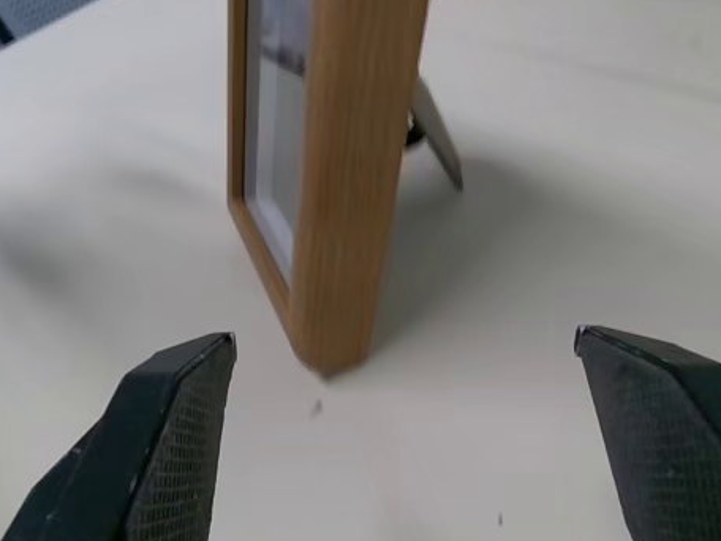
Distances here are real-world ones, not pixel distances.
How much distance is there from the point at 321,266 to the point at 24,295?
0.205m

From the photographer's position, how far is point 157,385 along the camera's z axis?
0.242ft

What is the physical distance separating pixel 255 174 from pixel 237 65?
5.1 centimetres

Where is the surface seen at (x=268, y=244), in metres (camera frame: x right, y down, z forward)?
(-0.040, -0.011, 0.270)

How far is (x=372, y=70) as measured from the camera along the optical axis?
178mm

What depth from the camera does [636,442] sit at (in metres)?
0.084

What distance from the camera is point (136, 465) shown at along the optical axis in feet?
0.203

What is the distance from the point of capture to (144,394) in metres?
0.072

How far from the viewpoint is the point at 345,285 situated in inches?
8.27

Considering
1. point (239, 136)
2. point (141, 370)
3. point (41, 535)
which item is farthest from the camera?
point (239, 136)

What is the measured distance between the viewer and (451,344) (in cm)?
22.6

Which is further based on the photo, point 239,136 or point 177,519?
point 239,136

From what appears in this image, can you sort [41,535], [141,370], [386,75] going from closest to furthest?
[41,535], [141,370], [386,75]

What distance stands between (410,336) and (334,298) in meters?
0.039

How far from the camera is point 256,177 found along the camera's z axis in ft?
0.949

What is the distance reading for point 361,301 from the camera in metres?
0.215

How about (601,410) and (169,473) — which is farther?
(601,410)

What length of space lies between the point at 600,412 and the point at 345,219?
0.380ft

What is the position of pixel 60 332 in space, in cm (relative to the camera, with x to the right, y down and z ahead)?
(-14.3, 3.0, 29.2)

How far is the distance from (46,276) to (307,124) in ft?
0.709

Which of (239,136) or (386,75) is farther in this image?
(239,136)

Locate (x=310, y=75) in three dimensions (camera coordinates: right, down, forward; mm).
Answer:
(-14, -56, 181)

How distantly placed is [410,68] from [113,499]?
15.1cm
